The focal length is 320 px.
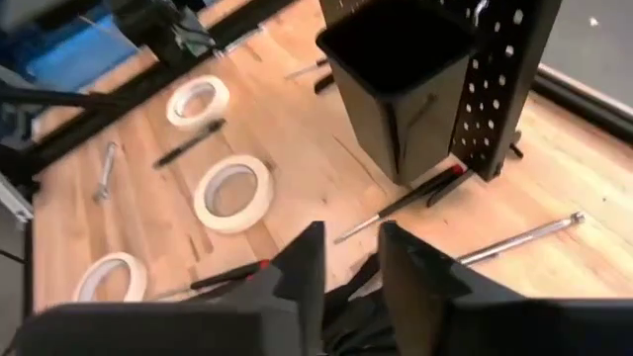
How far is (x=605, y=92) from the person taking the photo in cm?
36.4

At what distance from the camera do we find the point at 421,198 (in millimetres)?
374

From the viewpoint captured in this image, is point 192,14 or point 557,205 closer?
point 557,205

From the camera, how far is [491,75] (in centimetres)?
23.5

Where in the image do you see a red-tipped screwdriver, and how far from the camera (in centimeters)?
(401, 203), 37.4 centimeters

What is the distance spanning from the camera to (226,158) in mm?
470

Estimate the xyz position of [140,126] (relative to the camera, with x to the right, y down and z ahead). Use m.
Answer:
(-0.344, -0.102, 0.603)

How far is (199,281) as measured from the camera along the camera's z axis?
40.2 cm

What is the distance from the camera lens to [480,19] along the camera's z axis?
211 mm

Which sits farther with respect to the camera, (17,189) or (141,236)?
(17,189)

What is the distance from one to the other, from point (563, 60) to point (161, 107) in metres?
0.652

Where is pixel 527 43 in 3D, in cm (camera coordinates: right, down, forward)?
(12.5, -8.4, 19.3)

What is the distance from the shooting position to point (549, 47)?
0.418 meters

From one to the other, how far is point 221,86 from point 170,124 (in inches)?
4.62

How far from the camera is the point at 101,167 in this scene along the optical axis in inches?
22.65

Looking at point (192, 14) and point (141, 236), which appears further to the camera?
point (192, 14)

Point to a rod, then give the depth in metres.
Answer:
(520, 240), 0.321 metres

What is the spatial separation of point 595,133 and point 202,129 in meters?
0.546

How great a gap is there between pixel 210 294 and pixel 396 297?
35.8 cm

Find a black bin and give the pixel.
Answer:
[406,79]
